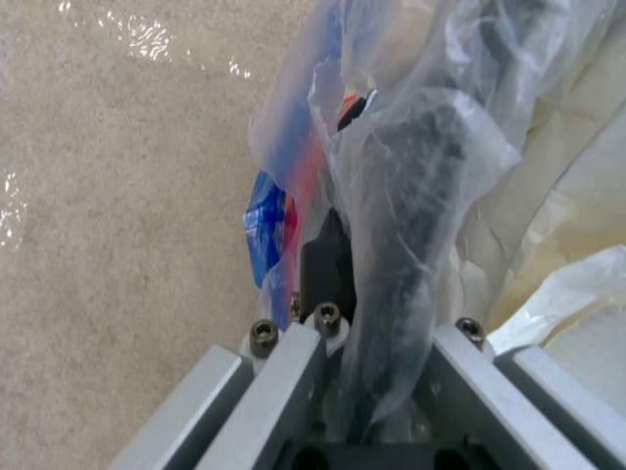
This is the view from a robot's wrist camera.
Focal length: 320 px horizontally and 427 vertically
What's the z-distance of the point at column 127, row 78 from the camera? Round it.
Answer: 40 centimeters
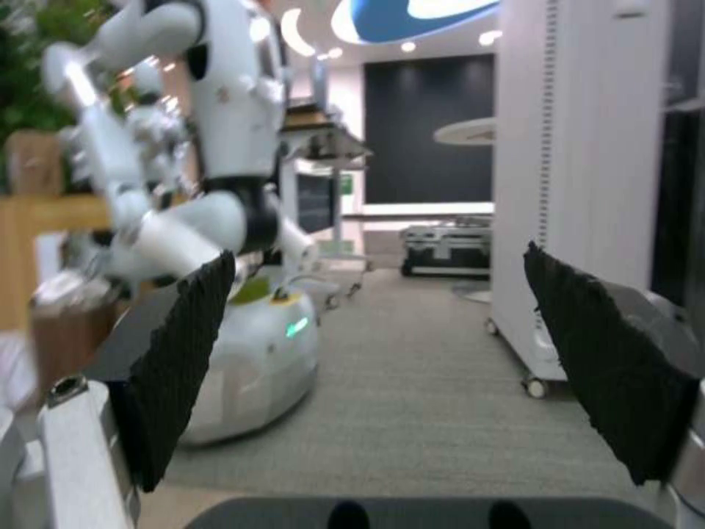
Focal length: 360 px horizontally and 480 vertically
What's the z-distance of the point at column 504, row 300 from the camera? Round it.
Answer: 136 centimeters
